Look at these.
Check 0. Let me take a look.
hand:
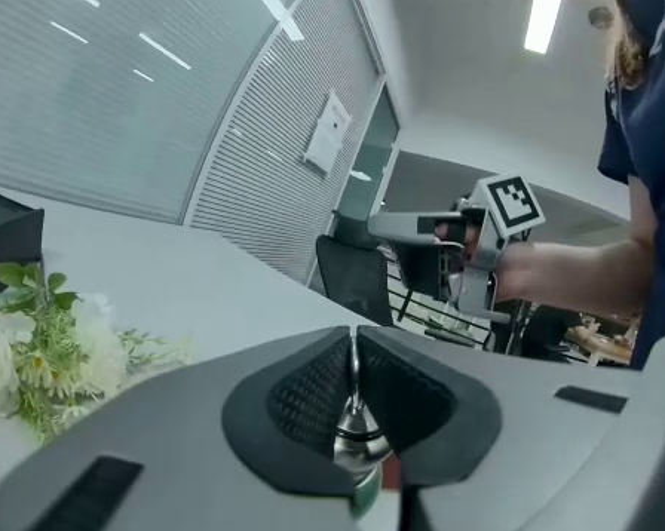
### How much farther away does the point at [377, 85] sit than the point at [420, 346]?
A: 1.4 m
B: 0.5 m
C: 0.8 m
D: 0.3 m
A

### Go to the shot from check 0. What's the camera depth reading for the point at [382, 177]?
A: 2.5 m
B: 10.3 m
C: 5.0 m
A

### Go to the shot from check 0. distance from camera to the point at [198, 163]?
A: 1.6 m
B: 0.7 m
B

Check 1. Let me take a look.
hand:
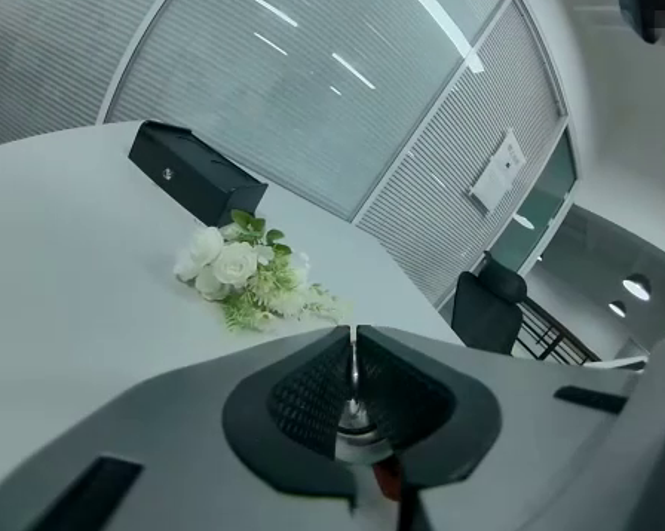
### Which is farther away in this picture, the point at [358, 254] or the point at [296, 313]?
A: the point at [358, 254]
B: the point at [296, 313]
A

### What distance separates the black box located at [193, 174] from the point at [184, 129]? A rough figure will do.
0.2 m

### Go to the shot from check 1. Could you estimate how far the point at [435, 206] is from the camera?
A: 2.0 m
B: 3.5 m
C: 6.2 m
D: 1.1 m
D

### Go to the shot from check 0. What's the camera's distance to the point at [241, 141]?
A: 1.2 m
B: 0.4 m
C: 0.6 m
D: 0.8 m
D

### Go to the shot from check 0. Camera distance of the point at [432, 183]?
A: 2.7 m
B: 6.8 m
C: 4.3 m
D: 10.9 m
A

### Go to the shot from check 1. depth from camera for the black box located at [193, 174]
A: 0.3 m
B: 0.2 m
A

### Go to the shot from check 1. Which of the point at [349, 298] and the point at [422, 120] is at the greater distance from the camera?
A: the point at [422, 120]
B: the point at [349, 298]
A

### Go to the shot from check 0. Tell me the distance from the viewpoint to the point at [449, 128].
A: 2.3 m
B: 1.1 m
A

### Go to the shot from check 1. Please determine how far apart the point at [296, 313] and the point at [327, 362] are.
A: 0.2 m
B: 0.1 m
A

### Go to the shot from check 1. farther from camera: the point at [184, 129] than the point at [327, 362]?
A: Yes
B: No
A

